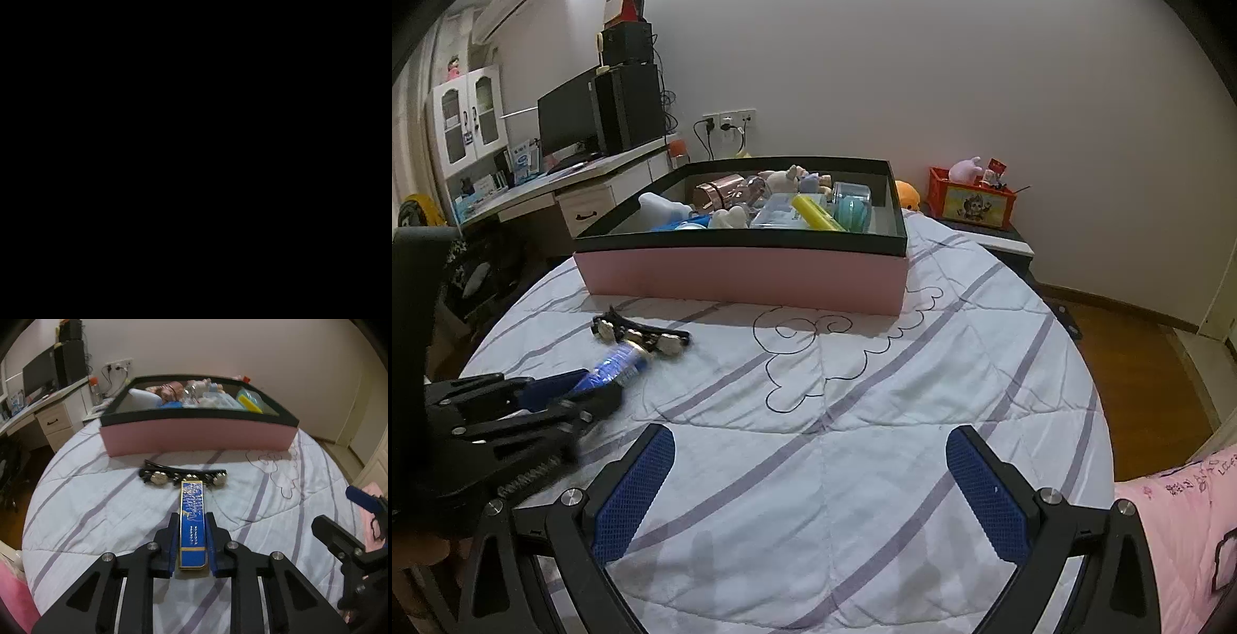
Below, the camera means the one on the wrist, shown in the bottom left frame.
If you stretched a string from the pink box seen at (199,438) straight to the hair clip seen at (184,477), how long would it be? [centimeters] Approximately 5.8 centimeters
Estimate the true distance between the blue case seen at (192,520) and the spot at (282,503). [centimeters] Approximately 10.4 centimeters
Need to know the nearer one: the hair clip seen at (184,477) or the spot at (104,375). The hair clip seen at (184,477)
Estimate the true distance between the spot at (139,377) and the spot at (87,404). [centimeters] Approximately 96.0 centimeters
